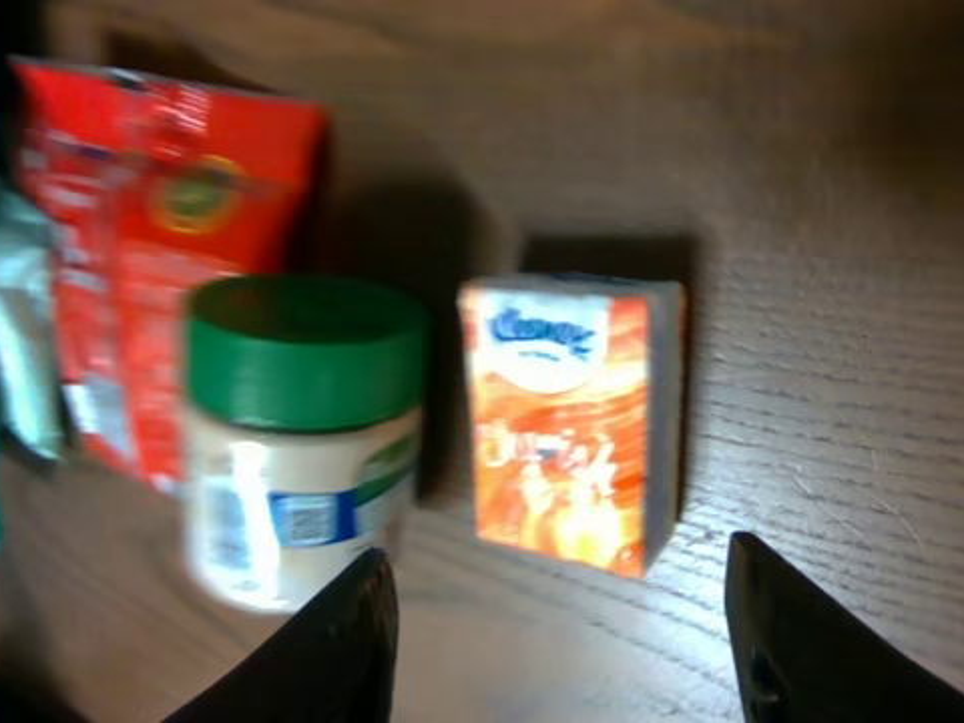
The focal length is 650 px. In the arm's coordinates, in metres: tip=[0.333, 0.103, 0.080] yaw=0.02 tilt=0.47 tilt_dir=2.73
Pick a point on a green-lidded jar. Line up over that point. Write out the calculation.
Green-lidded jar: at (302, 342)
Spot straight below the gripper: (677, 430)
Error right in the image ~ -0.084 m
Error up in the image ~ 0.023 m
Image right, in the arm's axes = (cos(yaw), sin(yaw)) = (cos(0.02), sin(0.02)) = (1.000, 0.020)
Image up, in the arm's axes = (-sin(yaw), cos(yaw)) = (-0.020, 1.000)
Move = error right * image right + error up * image up = -0.084 * (1.000, 0.020) + 0.023 * (-0.020, 1.000) = (-0.084, 0.021) m
Goal = tip + move = (0.333, 0.103) + (-0.084, 0.021) = (0.249, 0.124) m
Distance to move = sqrt((-0.084)**2 + 0.021**2) = 0.087 m
Lined up already (within 0.02 m)? 0.087 >= 0.02, so no
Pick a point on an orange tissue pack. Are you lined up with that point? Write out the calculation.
Orange tissue pack: at (575, 338)
Spot straight below the gripper: (677, 430)
Error right in the image ~ -0.022 m
Error up in the image ~ 0.024 m
Image right, in the arm's axes = (cos(yaw), sin(yaw)) = (cos(0.02), sin(0.02)) = (1.000, 0.020)
Image up, in the arm's axes = (-sin(yaw), cos(yaw)) = (-0.020, 1.000)
Move = error right * image right + error up * image up = -0.022 * (1.000, 0.020) + 0.024 * (-0.020, 1.000) = (-0.022, 0.024) m
Goal = tip + move = (0.333, 0.103) + (-0.022, 0.024) = (0.311, 0.127) m
Distance to move = sqrt((-0.022)**2 + 0.024**2) = 0.033 m
Lined up (within 0.02 m)? 0.033 >= 0.02, so no
